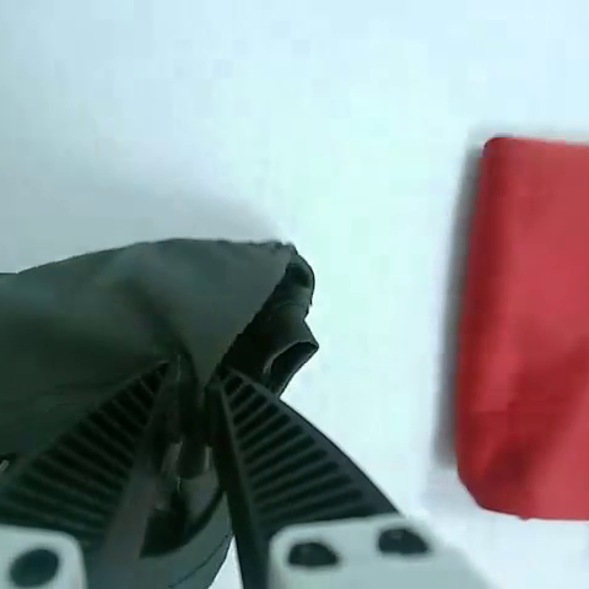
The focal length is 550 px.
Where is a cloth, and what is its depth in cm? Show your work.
Position in the image: (529, 381)
Edges: (530, 140), (530, 517)
Size in the image = 517 − 140 = 377 px
Actual size ≈ 13.8 cm
Distance = focal length × actual size ÷ size in the image = 550 × 13.8 ÷ 377 = 20.1 cm
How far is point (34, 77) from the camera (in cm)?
22.2
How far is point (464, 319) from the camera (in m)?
0.22
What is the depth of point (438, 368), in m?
0.23
